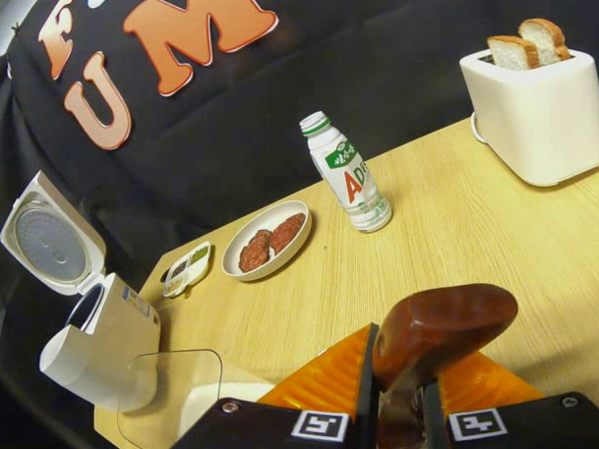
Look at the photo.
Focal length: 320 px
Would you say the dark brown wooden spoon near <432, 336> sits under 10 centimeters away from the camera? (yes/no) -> Yes
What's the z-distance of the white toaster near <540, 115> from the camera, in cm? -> It's roughly 21.7 centimeters from the lens.
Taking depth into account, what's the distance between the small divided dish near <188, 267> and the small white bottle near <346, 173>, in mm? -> 529 millimeters
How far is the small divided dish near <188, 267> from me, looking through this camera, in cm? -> Its depth is about 74.5 centimeters.
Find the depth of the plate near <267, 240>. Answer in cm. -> Around 60.2 centimeters.
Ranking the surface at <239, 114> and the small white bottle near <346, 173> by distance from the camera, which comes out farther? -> The surface at <239, 114> is the more distant one.
